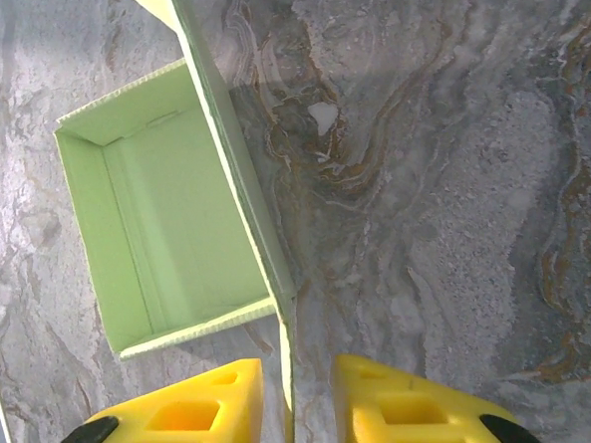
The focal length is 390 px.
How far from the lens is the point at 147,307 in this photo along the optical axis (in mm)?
260

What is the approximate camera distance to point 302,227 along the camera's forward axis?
246mm

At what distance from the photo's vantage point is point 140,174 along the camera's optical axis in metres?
0.27

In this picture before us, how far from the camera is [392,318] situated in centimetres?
23.0

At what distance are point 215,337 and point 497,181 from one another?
198mm

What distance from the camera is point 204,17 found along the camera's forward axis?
27.6 centimetres

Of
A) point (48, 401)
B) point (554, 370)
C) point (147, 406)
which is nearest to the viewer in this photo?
point (147, 406)

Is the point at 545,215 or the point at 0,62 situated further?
the point at 0,62

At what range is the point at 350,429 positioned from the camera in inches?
2.70

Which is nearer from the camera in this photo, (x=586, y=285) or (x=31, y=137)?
(x=586, y=285)

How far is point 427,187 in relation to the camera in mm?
234

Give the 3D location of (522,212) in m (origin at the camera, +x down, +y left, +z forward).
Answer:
(-0.005, -0.130, 0.222)

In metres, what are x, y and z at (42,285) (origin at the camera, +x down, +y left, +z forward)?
(0.046, 0.184, 0.278)

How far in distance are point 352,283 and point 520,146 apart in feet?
0.42

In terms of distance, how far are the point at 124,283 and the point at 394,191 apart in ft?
0.59

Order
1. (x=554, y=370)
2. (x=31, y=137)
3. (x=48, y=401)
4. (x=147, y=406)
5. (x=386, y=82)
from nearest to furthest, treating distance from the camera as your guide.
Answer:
(x=147, y=406)
(x=554, y=370)
(x=386, y=82)
(x=48, y=401)
(x=31, y=137)

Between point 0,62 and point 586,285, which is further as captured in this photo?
point 0,62

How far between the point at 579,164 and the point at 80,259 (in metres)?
0.33

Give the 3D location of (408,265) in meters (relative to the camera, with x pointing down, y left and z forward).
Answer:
(0.026, -0.067, 0.232)

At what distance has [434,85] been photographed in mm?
240

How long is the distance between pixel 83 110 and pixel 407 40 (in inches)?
8.08

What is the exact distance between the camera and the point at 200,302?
25.4 centimetres

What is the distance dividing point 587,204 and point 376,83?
0.461ft
